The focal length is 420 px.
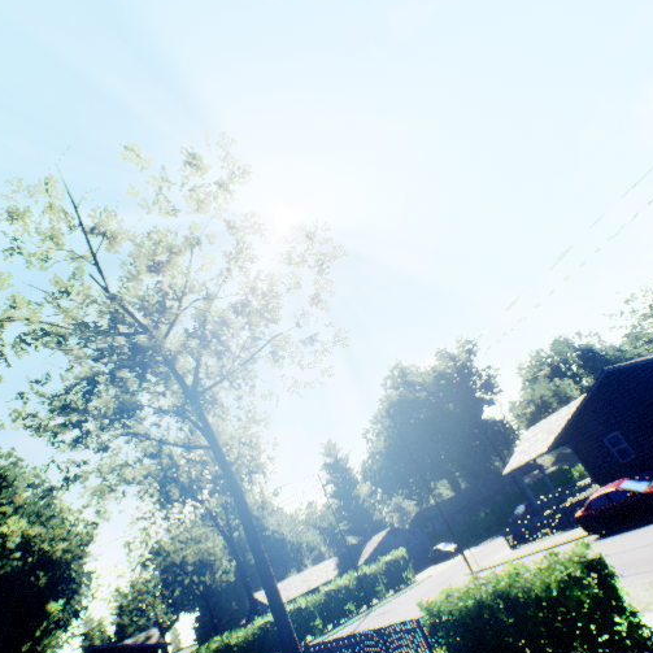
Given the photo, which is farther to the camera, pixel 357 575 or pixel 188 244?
pixel 357 575

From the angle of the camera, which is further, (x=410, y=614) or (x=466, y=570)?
(x=466, y=570)

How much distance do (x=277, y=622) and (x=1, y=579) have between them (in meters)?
50.4

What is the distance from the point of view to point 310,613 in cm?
3445

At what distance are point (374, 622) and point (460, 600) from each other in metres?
20.3

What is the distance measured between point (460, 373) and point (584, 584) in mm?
73297

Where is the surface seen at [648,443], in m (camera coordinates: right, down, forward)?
(17.92, 6.56, 22.53)

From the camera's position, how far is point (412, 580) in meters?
40.2

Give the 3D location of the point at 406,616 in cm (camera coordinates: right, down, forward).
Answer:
(450, 1616, 2253)

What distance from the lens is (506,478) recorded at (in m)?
64.6

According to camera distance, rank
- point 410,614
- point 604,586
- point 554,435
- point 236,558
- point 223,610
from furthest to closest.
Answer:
point 223,610 → point 236,558 → point 554,435 → point 410,614 → point 604,586

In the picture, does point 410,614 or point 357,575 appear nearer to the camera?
point 410,614

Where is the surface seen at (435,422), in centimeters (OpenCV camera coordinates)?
(2046, 1818, 7670)

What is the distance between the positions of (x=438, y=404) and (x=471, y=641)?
72.5m

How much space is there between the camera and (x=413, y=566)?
1983 inches

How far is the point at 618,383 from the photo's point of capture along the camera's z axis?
77.5 feet

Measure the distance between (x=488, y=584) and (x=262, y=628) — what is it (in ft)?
99.8

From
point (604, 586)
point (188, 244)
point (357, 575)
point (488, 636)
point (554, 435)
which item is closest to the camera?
point (604, 586)

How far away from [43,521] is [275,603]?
5173cm

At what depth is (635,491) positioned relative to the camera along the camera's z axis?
1698cm

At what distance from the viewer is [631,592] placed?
9.73 metres

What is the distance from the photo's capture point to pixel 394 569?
39.2 meters

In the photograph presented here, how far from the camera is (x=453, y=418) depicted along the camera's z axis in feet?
221
